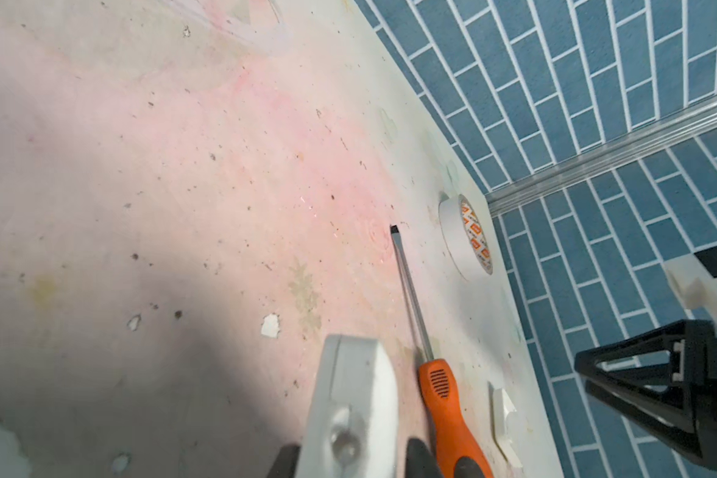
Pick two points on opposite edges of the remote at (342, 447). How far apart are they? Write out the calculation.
Physical size ≈ 1.8 cm
Edges: (304, 443), (395, 453)
Size in pixels = √((395 − 304)² + (453 − 443)²) = 92 px
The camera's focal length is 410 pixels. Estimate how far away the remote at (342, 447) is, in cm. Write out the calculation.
Distance = focal length × physical size / size in pixels = 410 × 1.8 / 92 = 8.0 cm
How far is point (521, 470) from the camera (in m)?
0.40
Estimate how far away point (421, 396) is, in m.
0.27
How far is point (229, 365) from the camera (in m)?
0.15
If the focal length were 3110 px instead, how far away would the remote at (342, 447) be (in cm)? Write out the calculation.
Distance = focal length × physical size / size in pixels = 3110 × 1.8 / 92 = 60.8 cm
